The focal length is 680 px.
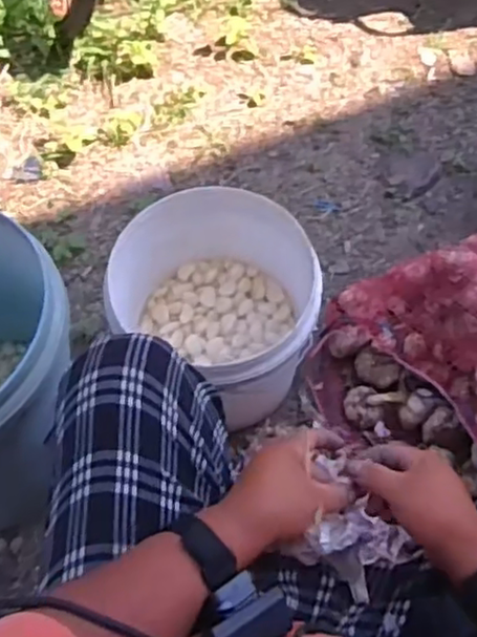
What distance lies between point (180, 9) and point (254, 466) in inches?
46.36

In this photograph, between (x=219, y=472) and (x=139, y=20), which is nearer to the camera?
(x=219, y=472)

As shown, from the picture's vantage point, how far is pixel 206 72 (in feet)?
4.451

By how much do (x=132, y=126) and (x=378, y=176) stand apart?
0.478 metres

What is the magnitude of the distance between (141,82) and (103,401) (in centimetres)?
97.0

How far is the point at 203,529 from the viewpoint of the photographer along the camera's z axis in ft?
1.580

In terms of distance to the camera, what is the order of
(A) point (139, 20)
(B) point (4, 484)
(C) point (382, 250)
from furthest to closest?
(A) point (139, 20) > (C) point (382, 250) > (B) point (4, 484)

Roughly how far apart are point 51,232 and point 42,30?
1.543 ft

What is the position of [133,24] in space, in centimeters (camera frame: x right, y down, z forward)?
(-22.0, -61.5, 137.6)

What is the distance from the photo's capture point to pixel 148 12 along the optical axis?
1.400 meters

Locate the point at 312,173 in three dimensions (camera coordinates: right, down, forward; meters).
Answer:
(0.136, -0.265, 1.230)

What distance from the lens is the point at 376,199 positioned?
117.9cm

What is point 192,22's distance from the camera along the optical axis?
1413 mm

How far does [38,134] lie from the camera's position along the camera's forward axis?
4.232 feet

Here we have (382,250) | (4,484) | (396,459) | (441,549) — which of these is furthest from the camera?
(382,250)

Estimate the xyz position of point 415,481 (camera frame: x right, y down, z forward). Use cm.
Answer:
(13.6, 12.4, 53.9)

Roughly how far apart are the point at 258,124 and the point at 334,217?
27.1cm

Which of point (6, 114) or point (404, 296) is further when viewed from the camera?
point (6, 114)

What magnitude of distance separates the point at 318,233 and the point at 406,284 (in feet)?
0.743

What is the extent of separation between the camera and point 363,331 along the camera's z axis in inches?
38.61

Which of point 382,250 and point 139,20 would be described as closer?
point 382,250

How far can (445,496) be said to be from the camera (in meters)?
0.526

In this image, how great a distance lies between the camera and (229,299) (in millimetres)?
975
